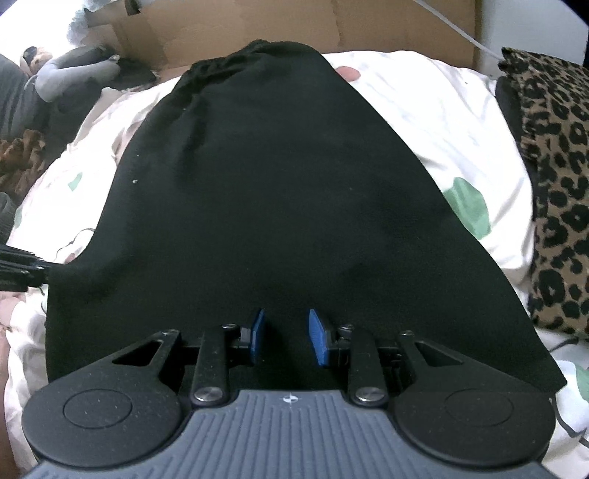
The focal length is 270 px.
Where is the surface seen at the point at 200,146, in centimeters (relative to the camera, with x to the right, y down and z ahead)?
(-10.1, -11.3, 26.4)

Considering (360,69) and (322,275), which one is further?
(360,69)

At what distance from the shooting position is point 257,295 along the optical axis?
164 mm

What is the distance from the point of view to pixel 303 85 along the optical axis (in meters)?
0.276

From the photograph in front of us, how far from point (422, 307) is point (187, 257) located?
17.3 cm

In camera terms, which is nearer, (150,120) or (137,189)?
(137,189)

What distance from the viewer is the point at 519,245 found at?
0.482 ft

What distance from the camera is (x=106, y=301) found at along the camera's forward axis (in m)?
0.186

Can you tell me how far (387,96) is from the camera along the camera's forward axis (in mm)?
273

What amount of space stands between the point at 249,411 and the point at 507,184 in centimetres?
24.7

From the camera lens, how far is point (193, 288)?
7.06 inches

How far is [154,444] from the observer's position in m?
0.038

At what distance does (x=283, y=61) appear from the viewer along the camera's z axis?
30.6cm

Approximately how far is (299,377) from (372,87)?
331 mm

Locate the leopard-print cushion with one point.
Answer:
(556, 192)

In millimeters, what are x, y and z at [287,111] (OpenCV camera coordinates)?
(-8, -149, 263)

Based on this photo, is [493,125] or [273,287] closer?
[273,287]

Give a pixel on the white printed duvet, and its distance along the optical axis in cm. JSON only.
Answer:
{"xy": [434, 121], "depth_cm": 23.8}

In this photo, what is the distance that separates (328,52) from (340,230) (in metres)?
0.448
